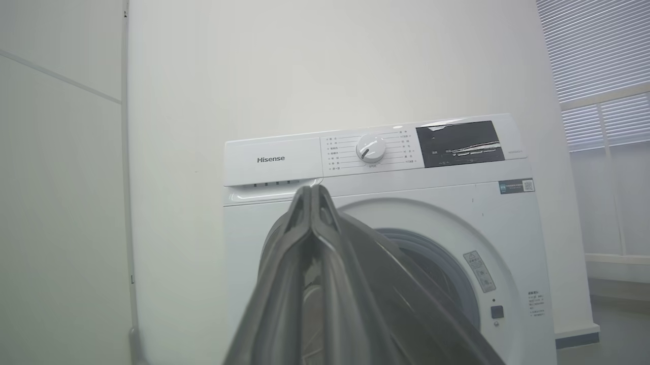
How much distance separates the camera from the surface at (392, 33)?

1116 mm

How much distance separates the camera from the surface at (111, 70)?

1053 mm

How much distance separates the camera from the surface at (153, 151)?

1116 mm

